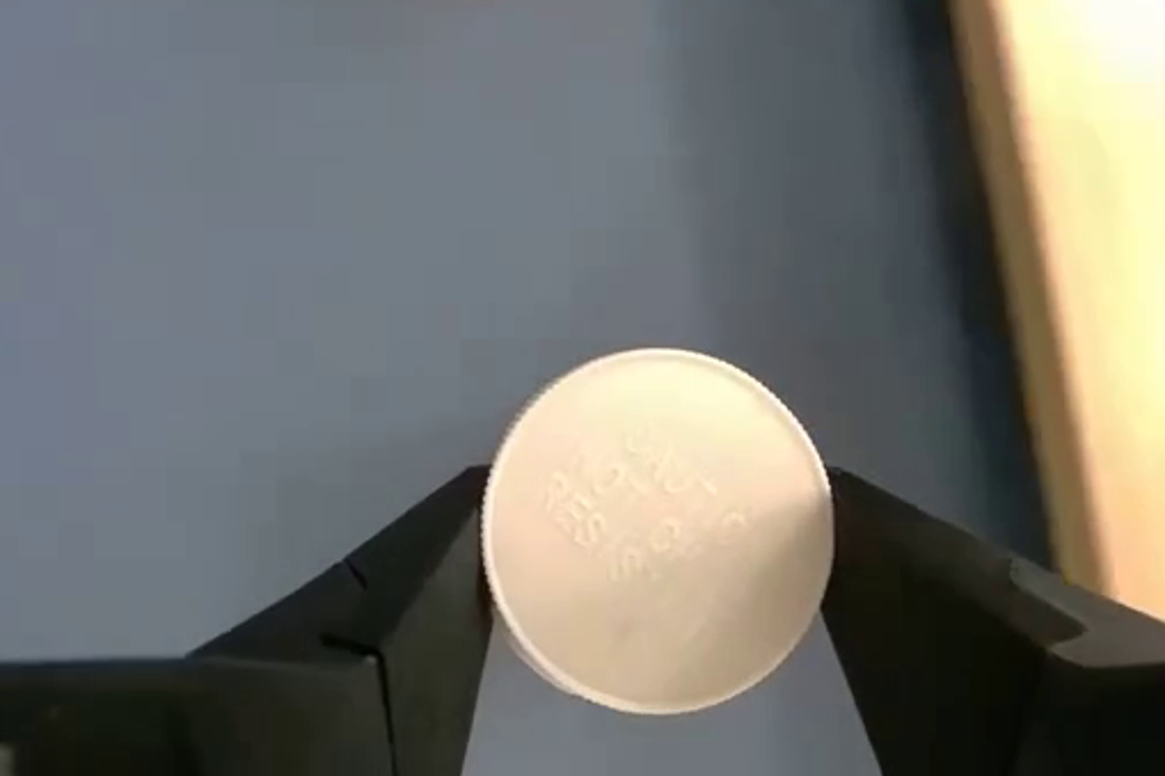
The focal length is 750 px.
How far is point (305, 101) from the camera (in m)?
0.177
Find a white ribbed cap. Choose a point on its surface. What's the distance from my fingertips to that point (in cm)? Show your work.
Where the fingertips would meet: pixel (675, 505), depth ≈ 10.9 cm
White ribbed cap: pixel (655, 529), depth ≈ 9.5 cm
Ahead = object depth − fingertip depth = 9.5 − 10.9 = -1.4 cm
Right of the fingertips ≈ -0.4 cm
Down from the fingertips ≈ 0.1 cm
Total distance = √(ahead² + right² + down²) = √((-1.4)² + (-0.4)² + 0.1²) = 1.5 cm
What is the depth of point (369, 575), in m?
0.071
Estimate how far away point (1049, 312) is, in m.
0.149
